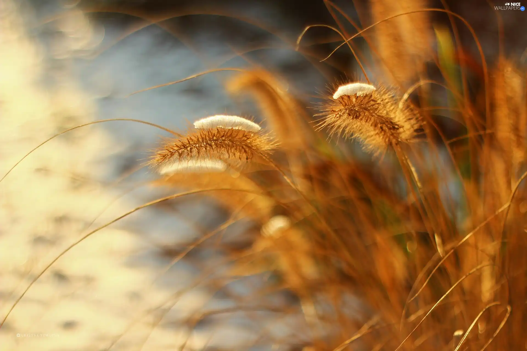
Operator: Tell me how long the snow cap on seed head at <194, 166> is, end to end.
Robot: approx. 4.7 cm
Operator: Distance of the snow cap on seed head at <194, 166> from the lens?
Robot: approx. 36.0 cm
